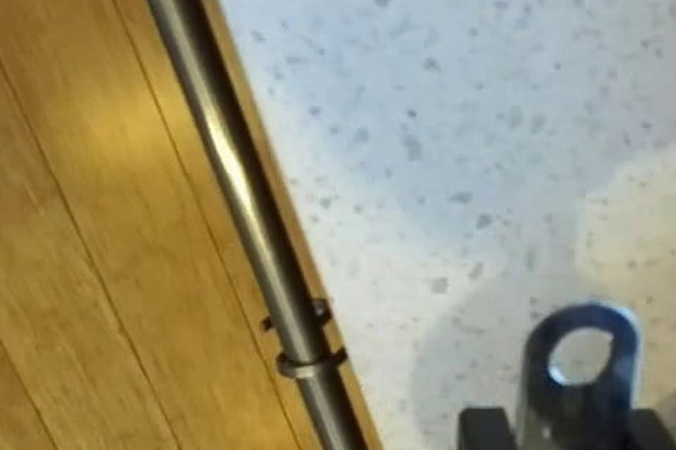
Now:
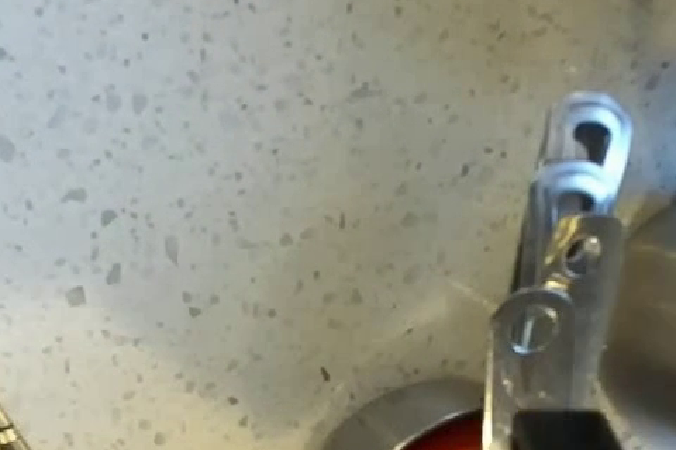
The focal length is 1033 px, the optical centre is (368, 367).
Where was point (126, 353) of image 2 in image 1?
[468, 341]
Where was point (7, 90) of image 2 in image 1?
[429, 98]
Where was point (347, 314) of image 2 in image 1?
[667, 339]
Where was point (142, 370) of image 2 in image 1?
[479, 358]
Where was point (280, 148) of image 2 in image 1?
[649, 183]
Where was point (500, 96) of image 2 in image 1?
out of view
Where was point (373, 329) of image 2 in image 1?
out of view
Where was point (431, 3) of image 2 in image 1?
out of view
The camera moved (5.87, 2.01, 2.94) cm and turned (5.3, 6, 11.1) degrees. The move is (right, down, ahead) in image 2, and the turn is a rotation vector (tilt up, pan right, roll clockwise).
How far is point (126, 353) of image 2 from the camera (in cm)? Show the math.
Match in image 1: (468, 341)
Lens distortion: small
With the camera's turn undone = (468, 341) rotated by (-5.3, -6, -11.1) degrees = (363, 428)
Parallax in x = 363 − 126 = 237 px
Pixels from centre = 363 − 368 = -5 px
Depth = (focal length × move right − pixels from centre × move ahead) / parallax = (1033 × 5.87 − (-5) × 2.94) / 237 = (6063.71 − (-14.7)) / 237 = 6078.41 / 237 = 25.6 cm
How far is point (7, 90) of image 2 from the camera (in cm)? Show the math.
Match in image 1: (429, 98)
Lens distortion: small
With the camera's turn undone = (429, 98) rotated by (-5.3, -6, -11.1) degrees = (278, 201)
Parallax in x = 278 − 7 = 271 px
Pixels from centre = 278 − 368 = -90 px
Depth = (focal length × move right − pixels from centre × move ahead) / parallax = (1033 × 5.87 − (-90) × 2.94) / 271 = (6063.71 − (-264.6)) / 271 = 6328.31 / 271 = 23.4 cm
